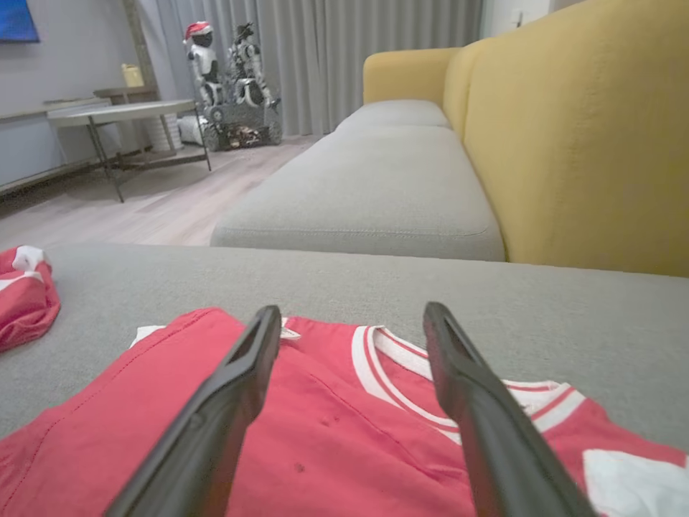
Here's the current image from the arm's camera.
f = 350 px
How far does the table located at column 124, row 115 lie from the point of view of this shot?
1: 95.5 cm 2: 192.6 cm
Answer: 2
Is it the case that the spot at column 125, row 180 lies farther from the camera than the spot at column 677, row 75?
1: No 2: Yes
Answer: 2
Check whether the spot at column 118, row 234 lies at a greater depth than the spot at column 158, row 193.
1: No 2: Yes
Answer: 1
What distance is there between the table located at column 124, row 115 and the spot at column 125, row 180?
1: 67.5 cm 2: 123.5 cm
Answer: 1
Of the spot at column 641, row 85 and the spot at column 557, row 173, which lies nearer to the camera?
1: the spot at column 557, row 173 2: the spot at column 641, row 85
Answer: 2
